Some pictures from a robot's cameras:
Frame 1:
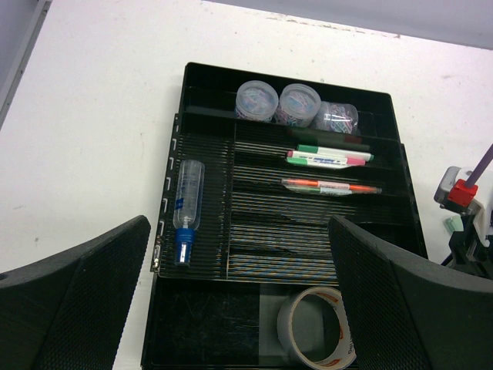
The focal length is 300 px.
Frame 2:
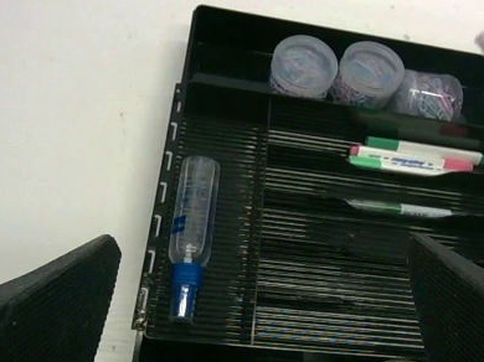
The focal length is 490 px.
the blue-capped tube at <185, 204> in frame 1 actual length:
0.130 metres.
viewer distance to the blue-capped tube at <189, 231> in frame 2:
0.370 metres.
